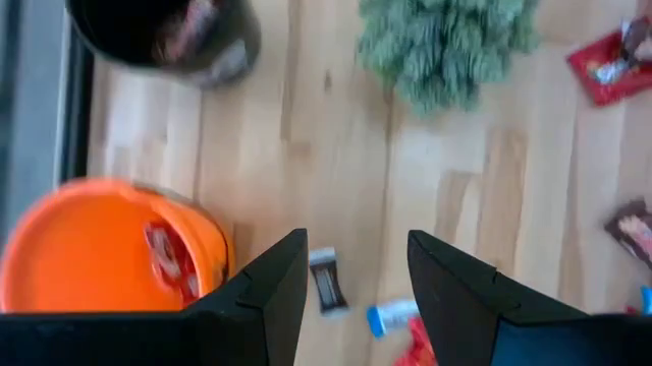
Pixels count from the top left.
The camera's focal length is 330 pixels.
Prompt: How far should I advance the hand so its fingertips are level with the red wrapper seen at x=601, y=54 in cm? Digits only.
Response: 25.8

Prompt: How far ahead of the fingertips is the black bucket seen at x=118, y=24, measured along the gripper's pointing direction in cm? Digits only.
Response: 24.2

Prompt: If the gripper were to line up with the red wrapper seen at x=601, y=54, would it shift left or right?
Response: right

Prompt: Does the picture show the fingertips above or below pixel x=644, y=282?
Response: above

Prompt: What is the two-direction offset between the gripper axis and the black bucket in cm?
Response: left by 20.8, then up by 9.3

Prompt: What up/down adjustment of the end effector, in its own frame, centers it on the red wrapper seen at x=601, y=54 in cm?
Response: up by 6.8

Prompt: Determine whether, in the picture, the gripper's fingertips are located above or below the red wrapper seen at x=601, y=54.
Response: below

